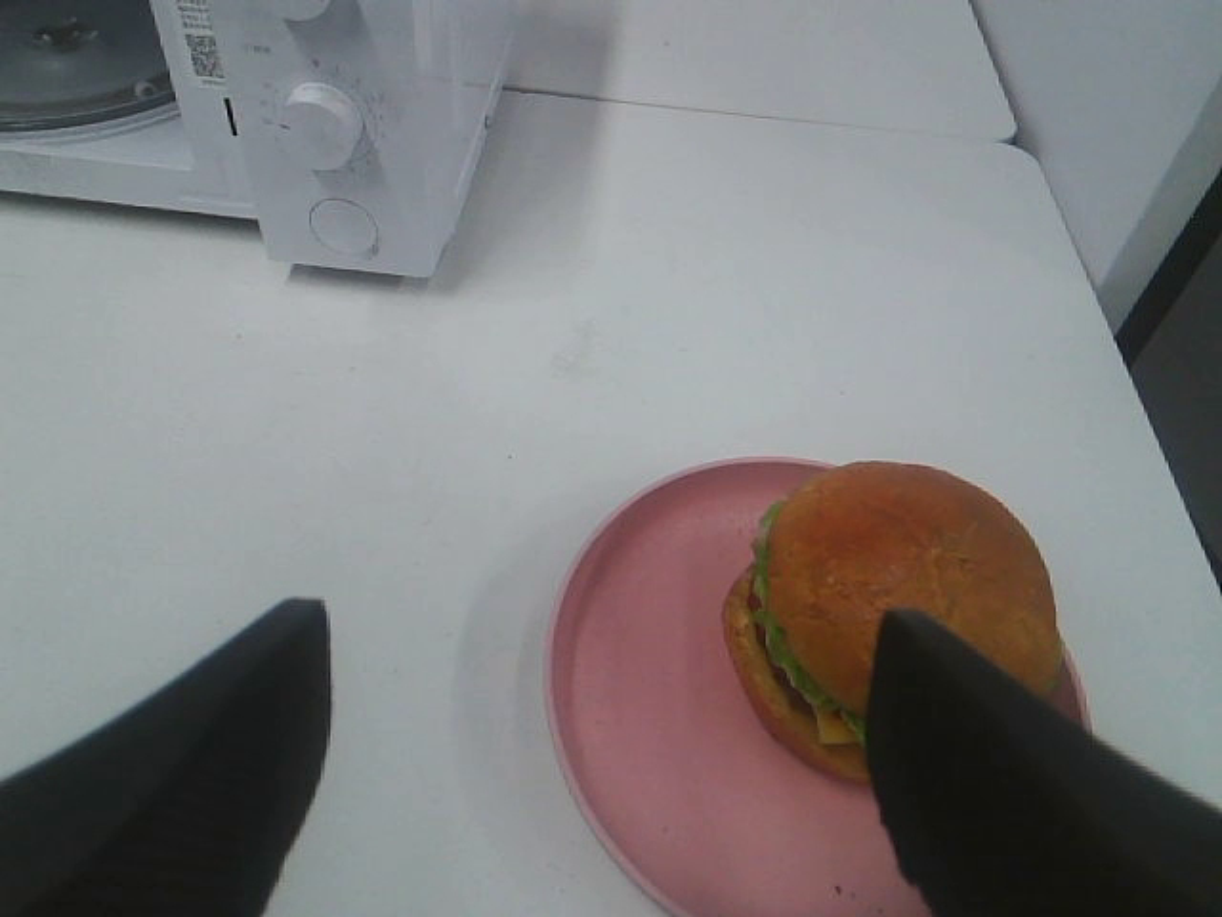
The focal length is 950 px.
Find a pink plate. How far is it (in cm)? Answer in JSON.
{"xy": [718, 822], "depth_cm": 34.4}
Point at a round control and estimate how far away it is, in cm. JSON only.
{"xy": [319, 119], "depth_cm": 44.3}
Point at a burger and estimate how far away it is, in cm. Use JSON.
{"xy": [875, 535], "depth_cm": 32.3}
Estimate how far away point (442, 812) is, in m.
0.347
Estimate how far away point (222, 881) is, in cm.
8.6
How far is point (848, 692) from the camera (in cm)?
31.5
